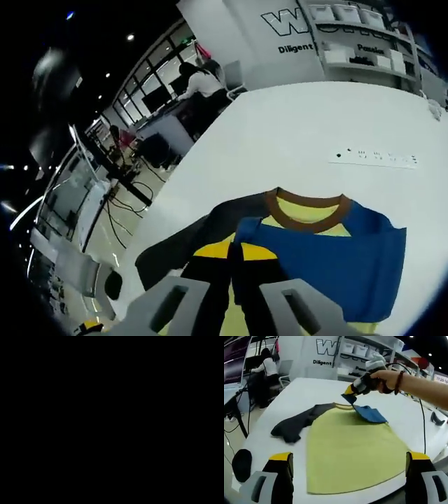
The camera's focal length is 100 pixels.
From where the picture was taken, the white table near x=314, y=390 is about 27 inches away.
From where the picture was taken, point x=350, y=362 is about 97 inches away.
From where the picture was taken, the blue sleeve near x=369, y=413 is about 19 inches away.
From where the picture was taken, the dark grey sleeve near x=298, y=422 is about 13 inches away.
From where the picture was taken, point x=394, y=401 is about 32 inches away.
